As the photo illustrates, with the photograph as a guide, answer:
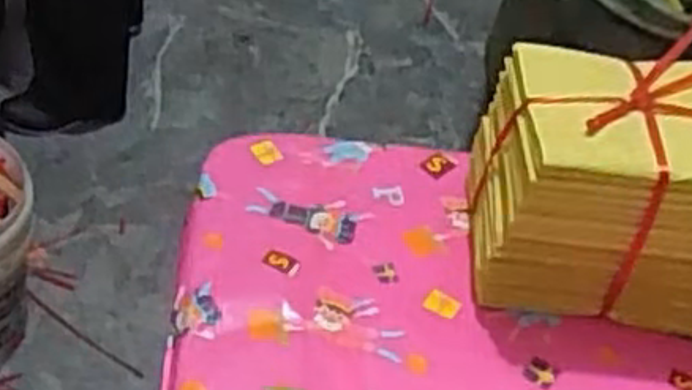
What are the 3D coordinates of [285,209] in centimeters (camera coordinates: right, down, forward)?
(-4.2, 1.0, 72.3)

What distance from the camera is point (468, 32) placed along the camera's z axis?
212.1cm

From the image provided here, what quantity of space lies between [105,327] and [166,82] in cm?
59.5

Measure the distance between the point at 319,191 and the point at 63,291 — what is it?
3.127ft

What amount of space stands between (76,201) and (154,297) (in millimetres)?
227

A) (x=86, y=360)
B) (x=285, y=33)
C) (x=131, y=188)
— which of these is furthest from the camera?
(x=285, y=33)

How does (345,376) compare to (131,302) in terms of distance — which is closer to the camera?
(345,376)

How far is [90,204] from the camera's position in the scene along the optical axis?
1.689 m

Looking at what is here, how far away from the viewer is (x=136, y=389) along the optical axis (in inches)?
57.88

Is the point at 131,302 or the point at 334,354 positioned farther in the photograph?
the point at 131,302

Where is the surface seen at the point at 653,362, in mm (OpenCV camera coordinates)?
(185, 102, 687)

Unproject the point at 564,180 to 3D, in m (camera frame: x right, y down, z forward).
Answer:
(0.121, -0.009, 0.617)

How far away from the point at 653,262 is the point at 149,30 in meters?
1.535

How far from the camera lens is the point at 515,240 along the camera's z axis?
653 millimetres

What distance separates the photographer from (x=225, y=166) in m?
0.750

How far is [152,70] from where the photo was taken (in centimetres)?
198.2

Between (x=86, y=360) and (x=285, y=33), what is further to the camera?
(x=285, y=33)

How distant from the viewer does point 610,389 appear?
2.179 ft

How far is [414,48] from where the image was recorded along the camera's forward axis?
2.065 meters

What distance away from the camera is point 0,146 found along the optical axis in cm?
143.1

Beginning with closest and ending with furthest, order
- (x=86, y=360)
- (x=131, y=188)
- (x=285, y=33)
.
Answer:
(x=86, y=360) → (x=131, y=188) → (x=285, y=33)

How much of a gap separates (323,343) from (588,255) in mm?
167

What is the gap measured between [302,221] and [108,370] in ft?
2.822
